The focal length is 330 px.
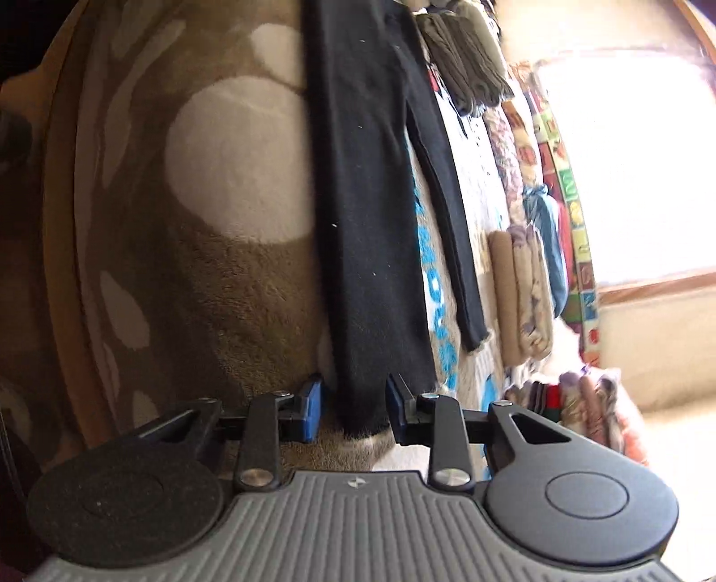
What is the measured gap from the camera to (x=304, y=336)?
148 millimetres

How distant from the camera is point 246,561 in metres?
0.035

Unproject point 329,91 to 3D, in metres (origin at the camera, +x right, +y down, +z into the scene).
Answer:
(-0.015, -0.124, 0.168)

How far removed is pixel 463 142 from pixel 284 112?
0.479m

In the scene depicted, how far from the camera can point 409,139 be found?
10.99 inches

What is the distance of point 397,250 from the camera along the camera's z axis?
20.2 centimetres

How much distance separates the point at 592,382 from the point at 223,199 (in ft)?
1.868

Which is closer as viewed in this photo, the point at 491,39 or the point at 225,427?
the point at 225,427

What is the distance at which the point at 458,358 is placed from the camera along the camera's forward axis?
29.1cm

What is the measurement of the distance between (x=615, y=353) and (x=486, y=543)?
2.080 m

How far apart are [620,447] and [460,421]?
54.5cm

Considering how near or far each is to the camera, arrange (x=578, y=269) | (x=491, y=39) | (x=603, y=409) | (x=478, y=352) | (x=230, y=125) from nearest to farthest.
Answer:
1. (x=230, y=125)
2. (x=478, y=352)
3. (x=603, y=409)
4. (x=491, y=39)
5. (x=578, y=269)

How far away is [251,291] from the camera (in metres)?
0.136

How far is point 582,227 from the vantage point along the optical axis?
1.460 m

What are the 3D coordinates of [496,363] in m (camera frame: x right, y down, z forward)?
(0.215, 0.093, 0.467)

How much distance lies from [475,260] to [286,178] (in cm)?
35.7

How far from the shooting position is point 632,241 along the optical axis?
4.636ft

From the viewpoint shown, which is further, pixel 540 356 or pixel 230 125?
pixel 540 356

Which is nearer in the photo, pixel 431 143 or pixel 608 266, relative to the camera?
pixel 431 143

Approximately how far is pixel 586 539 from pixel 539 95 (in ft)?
6.794

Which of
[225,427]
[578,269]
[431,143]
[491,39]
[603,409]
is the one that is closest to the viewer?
[225,427]

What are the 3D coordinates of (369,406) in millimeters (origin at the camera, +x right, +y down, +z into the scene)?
(8, 50, 156)

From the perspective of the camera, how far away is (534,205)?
122.5 cm
